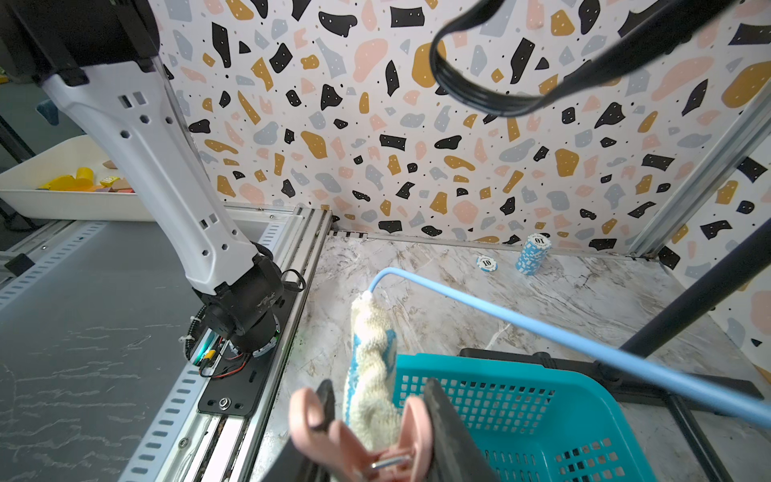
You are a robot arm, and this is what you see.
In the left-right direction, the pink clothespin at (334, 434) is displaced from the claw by 1.2cm left.
